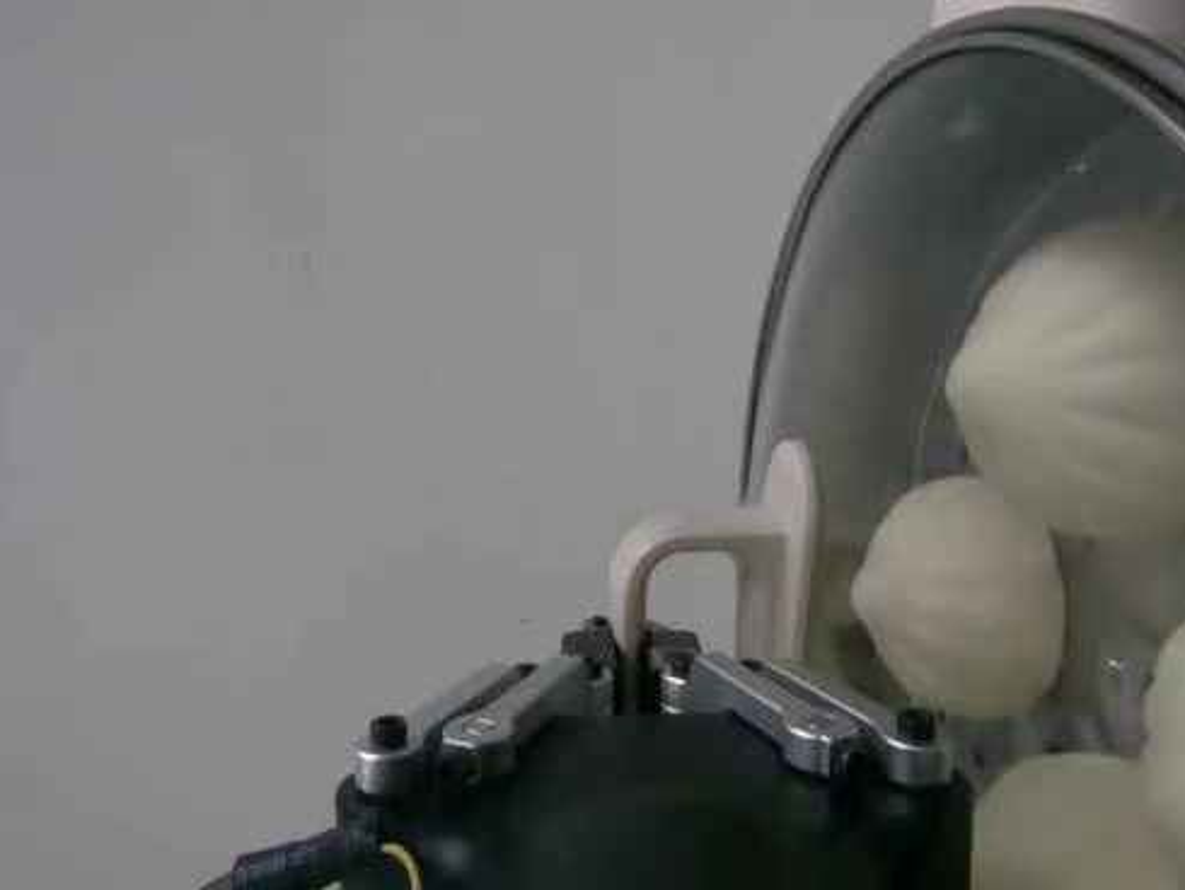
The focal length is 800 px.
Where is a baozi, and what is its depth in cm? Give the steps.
Position in the image: (1118, 371)
Edges: (1116, 221), (1116, 535)
Size in the image = 535 - 221 = 314 px
Actual size ≈ 7.8 cm
Depth = focal length * actual size / size in the image = 800 * 7.8 / 314 = 19.9 cm
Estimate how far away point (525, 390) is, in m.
0.500
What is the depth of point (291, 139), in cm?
48.5
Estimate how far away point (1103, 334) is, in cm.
18.3
